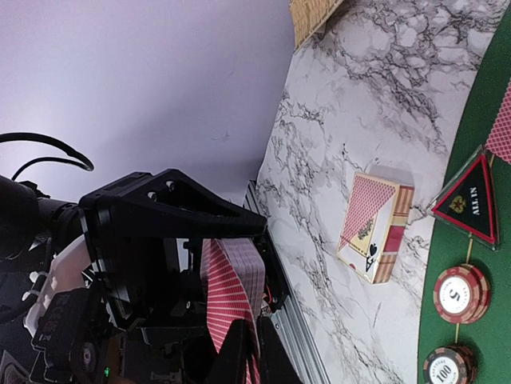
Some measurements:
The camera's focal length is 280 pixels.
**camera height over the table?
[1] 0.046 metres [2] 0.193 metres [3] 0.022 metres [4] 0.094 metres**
2

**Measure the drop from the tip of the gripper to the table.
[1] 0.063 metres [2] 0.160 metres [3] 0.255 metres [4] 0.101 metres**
2

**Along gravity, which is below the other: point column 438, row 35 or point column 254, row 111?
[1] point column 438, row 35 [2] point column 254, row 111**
1

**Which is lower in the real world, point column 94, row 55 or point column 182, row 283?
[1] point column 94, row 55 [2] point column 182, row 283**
2

